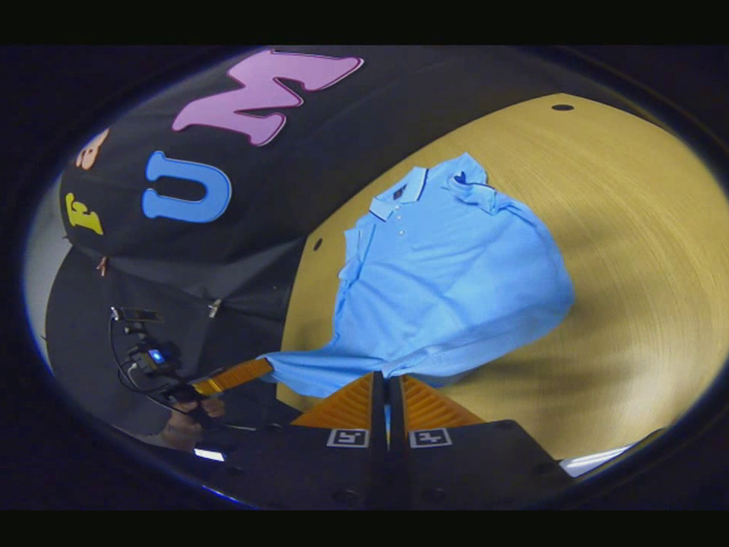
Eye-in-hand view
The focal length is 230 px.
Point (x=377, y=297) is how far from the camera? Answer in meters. 0.373 meters or so.
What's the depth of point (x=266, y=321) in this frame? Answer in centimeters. 103.6 centimeters.
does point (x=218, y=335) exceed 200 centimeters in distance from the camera no
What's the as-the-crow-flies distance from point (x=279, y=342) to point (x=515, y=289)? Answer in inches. That's roughly 47.5 inches.
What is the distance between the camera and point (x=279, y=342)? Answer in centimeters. I'd say 114.9 centimeters.
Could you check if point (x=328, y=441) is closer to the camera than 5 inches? yes
